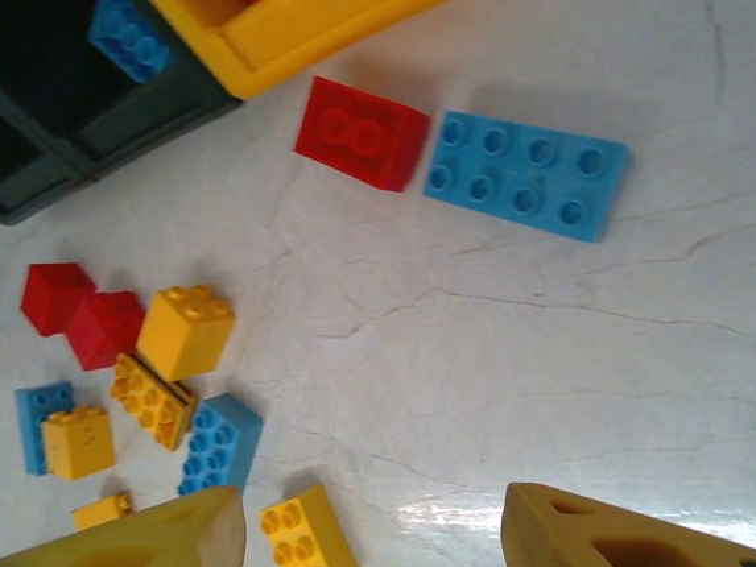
Could the gripper sweep through the whole left half of the photo and hit the part of the adjoining black rectangular plastic bin at (x=27, y=173)?

Yes

With x growing to the right, is centre_x minus the blue two-by-four plate at (x=528, y=174)'s x less than zero?

Yes

